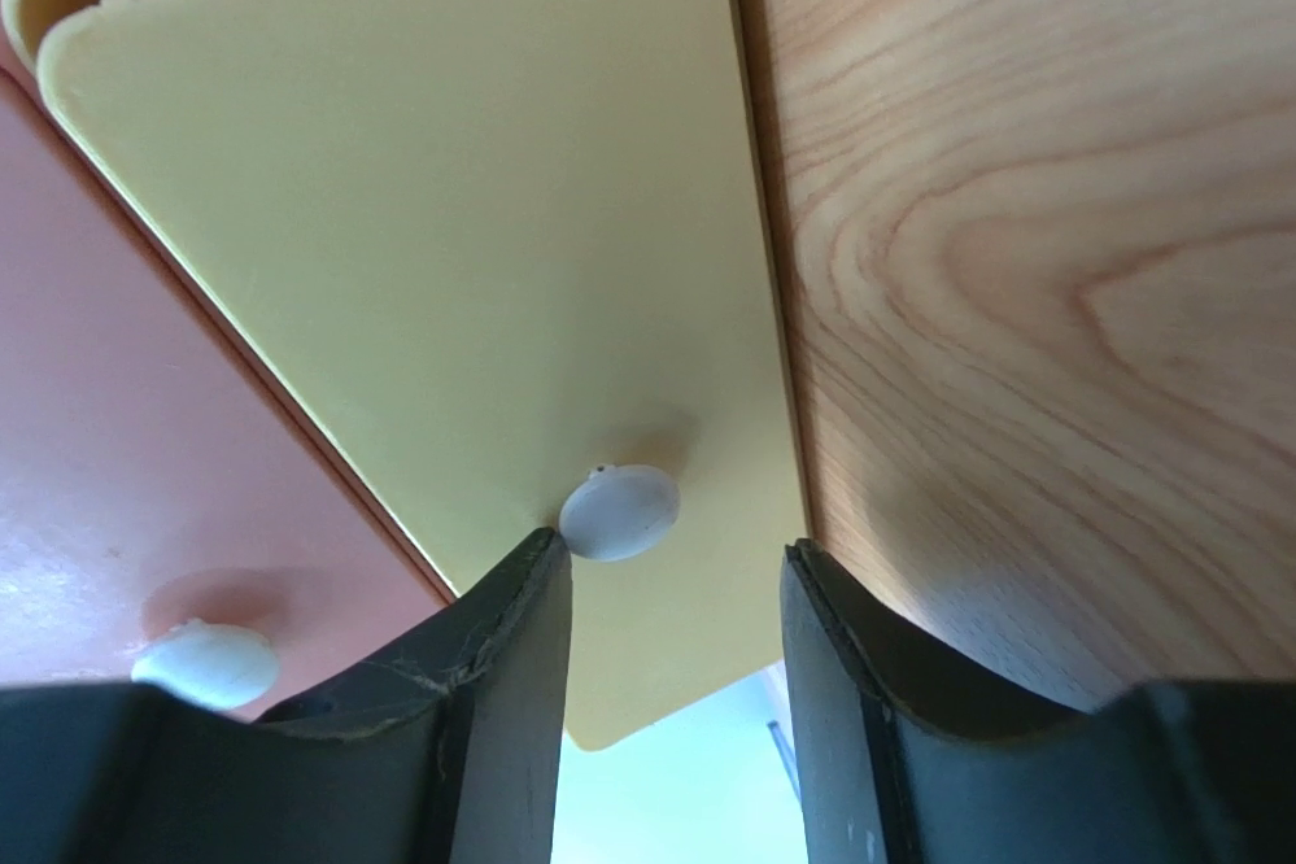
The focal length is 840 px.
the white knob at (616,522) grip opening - 20 millimeters.
